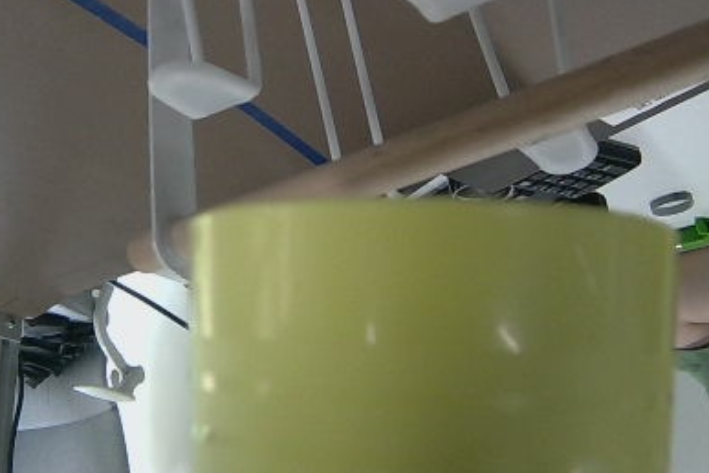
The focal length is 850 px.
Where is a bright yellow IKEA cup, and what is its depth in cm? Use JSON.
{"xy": [431, 378], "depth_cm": 10.9}
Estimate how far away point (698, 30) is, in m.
0.19
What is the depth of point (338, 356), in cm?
11.2
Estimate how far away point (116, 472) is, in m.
2.08
